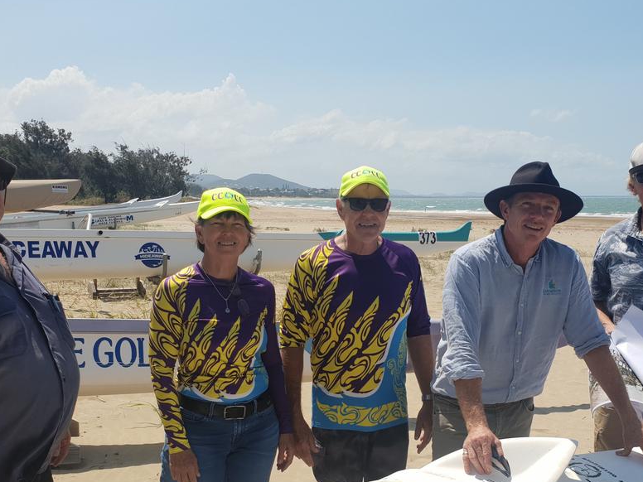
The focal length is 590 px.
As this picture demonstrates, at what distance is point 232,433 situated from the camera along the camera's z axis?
7.38 ft

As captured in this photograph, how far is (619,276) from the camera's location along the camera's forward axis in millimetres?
2569

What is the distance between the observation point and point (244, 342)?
2.28 metres

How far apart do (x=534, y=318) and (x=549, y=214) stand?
0.40 m

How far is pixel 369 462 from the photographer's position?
91.6 inches

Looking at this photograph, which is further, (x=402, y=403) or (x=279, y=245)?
(x=279, y=245)

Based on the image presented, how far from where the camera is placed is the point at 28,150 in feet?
138

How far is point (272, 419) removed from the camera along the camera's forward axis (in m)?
2.35

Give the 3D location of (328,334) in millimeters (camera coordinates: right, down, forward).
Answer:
(32, 362, 2297)

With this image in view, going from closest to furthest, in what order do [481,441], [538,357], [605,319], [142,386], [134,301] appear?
[481,441] < [538,357] < [605,319] < [142,386] < [134,301]

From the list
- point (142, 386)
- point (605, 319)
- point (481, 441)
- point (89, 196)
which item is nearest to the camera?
point (481, 441)

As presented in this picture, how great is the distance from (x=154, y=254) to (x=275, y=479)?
5649 mm

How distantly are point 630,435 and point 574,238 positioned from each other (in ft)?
72.0

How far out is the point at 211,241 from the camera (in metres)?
2.30

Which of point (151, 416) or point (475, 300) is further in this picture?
point (151, 416)

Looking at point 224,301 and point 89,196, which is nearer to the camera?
point 224,301

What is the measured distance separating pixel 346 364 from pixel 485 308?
576mm

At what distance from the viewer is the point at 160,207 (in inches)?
786

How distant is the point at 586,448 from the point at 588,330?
2.42 metres

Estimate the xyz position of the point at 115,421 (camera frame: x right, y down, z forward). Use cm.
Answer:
(-157, 139, 473)

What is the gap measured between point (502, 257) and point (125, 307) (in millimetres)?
7691

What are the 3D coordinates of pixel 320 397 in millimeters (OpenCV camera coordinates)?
(-1, 623, 2361)

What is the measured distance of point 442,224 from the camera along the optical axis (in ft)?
110
